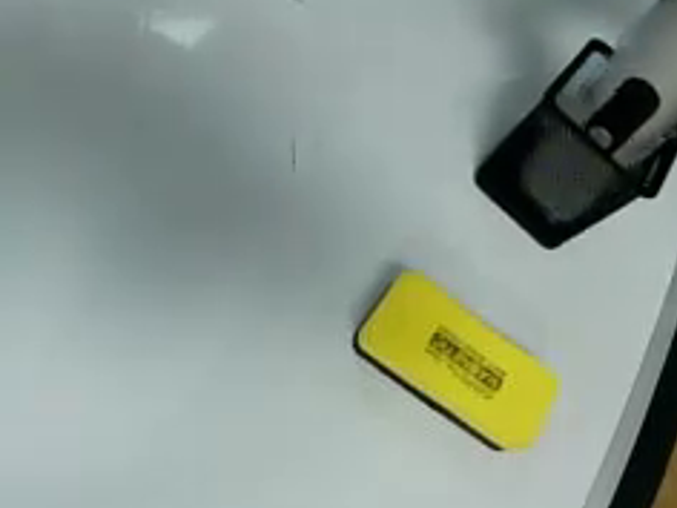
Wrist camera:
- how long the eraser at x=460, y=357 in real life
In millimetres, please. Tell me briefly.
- around 114 mm
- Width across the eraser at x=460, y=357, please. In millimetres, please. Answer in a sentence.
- I'd estimate 54 mm.
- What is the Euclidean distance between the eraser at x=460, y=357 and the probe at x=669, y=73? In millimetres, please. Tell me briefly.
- Around 179 mm, point to point.
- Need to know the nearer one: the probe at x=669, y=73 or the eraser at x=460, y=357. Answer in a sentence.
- The probe is the nearer one.
